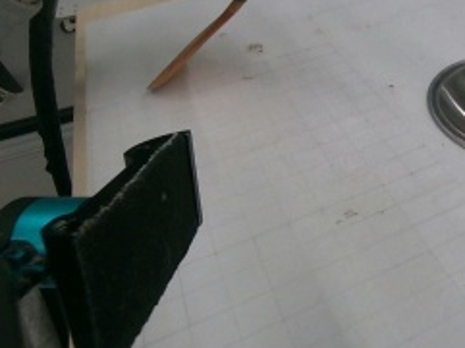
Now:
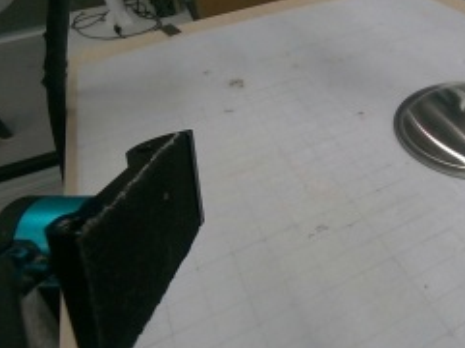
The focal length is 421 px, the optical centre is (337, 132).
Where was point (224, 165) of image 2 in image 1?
[243, 138]
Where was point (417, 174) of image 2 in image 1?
[454, 158]
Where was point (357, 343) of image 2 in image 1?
[391, 345]
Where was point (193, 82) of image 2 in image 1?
[209, 45]
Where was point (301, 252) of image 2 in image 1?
[329, 239]
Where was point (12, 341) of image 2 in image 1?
on the gripper
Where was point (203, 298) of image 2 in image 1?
[222, 286]
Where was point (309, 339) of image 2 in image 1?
[338, 338]
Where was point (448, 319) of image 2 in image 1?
out of view
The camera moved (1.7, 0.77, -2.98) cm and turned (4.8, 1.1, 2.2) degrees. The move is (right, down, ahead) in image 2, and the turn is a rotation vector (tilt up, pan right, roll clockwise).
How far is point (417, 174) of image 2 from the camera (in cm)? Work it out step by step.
Match in image 1: (454, 158)
Lens distortion: small
With the camera's turn undone = (454, 158) rotated by (-4.8, -1.1, -2.2) degrees = (448, 189)
Shift in x = 448 - 417 = 31 px
Pixels from centre = 448 - 337 = 111 px
Depth = (focal length * move right - pixels from centre * move ahead) / shift = (421 * 1.7 - 111 * (-2.98)) / 31 = (715.7 - (-330.78)) / 31 = 1046.48 / 31 = 33.8 cm
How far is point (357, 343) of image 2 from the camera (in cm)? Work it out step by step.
Match in image 1: (391, 345)
Lens distortion: small
With the camera's turn undone = (391, 345) rotated by (-4.8, -1.1, -2.2) degrees = (394, 389)
Shift in y = 389 - 343 = 46 px
Pixels from centre = 389 - 132 = 257 px
Depth = (focal length * move down - pixels from centre * move ahead) / shift = (421 * 0.77 - 257 * (-2.98)) / 46 = (324.17 - (-765.86)) / 46 = 1090.03 / 46 = 23.7 cm
